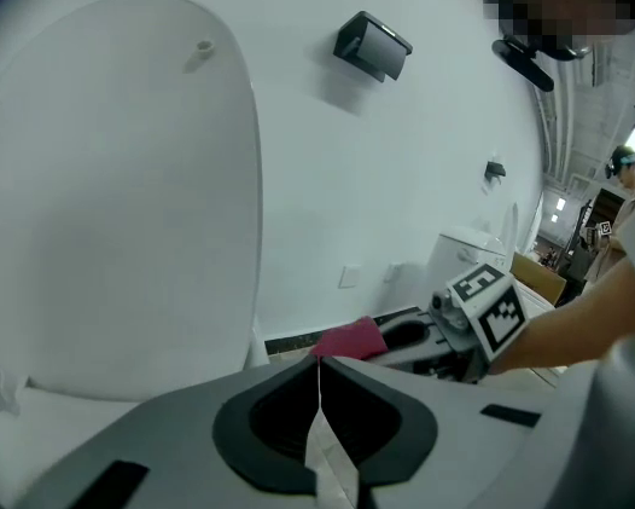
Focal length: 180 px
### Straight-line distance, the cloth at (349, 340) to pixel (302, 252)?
~37.8 cm

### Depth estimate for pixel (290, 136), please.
~39.0 cm

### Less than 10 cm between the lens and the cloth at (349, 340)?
Nope

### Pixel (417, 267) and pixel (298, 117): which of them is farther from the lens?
Pixel (417, 267)

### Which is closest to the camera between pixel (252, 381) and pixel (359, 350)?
Pixel (252, 381)

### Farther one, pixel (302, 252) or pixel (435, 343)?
Pixel (302, 252)

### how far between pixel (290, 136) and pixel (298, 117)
~4.9 cm

